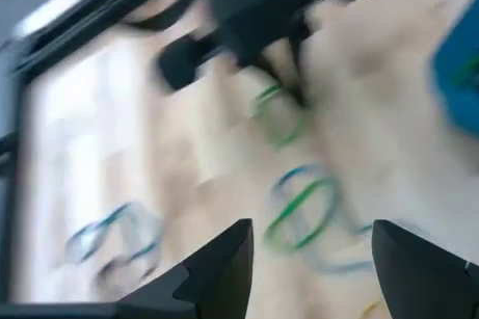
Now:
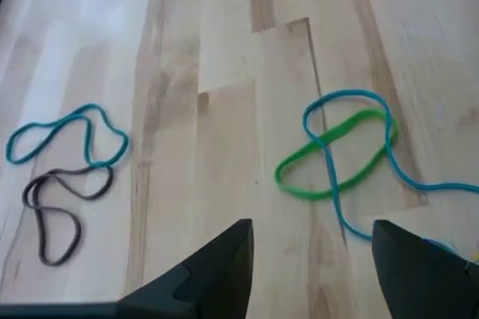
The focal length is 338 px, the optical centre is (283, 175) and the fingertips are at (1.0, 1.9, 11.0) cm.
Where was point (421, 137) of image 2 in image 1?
[354, 191]
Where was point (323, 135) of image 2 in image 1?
[292, 202]
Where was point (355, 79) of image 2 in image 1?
[305, 156]
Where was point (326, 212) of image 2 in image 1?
[301, 259]
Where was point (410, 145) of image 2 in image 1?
[349, 198]
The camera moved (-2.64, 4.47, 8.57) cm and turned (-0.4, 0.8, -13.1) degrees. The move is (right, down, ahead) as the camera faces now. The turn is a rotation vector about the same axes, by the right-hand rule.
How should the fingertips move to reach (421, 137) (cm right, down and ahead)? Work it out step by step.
Same point in image 1: (354, 191)
Lens distortion: small
Corrected for the turn = (354, 191) rotated by (0.4, -0.8, 13.1) degrees = (344, 204)
Parallax in x = 344 - 421 = -77 px
Pixels from centre = 344 - 283 = 61 px
Depth = (focal length * move right - pixels from centre * move ahead) / parallax = (338 * (-2.64) - 61 * 8.57) / (-77) = (-892.32 - 522.77) / (-77) = -1415.09 / (-77) = 18.4 cm
Right of the camera = (x - centre x) * depth / focal length = (421 - 283) * 18.4 / 338 = 7.5 cm
Down from the camera = (y - centre y) * depth / focal length = (137 - 175) * 18.4 / 338 = -2.1 cm
Offset = (right, down, depth) - fingertips = (7.5, -2.1, 18.4) - (1.0, 1.9, 11.0) = (6.5, -4.0, 7.4) cm
Between the fingers? no
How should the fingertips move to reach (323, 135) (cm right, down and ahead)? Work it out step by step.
Same point in image 1: (292, 202)
Lens distortion: small
Corrected for the turn = (292, 202) rotated by (0.4, -0.8, 13.1) degrees = (281, 200)
Parallax in y = 200 - 135 = 65 px
Pixels from centre = 200 - 175 = 25 px
Depth = (focal length * move down - pixels from centre * move ahead) / parallax = (338 * 4.47 - 25 * 8.57) / 65 = (1510.86 - 214.25) / 65 = 1296.61 / 65 = 19.9 cm
Right of the camera = (x - centre x) * depth / focal length = (323 - 283) * 19.9 / 338 = 2.4 cm
Down from the camera = (y - centre y) * depth / focal length = (135 - 175) * 19.9 / 338 = -2.4 cm
Offset = (right, down, depth) - fingertips = (2.4, -2.4, 19.9) - (1.0, 1.9, 11.0) = (1.4, -4.3, 8.9) cm
Between the fingers? no
